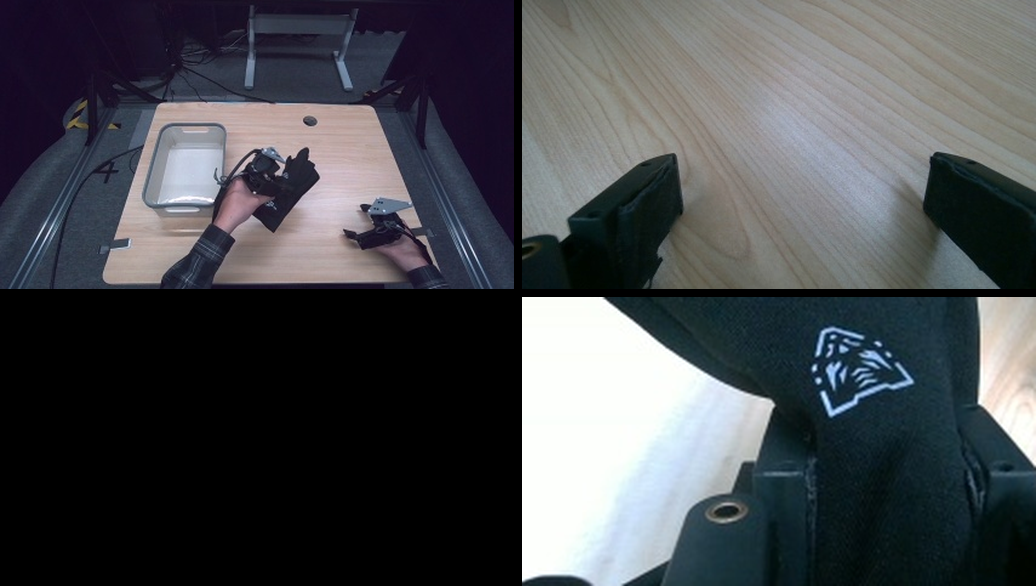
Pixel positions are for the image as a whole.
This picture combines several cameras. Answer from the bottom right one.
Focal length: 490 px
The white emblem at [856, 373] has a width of 0.015 m.
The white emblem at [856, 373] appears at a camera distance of 0.087 m.
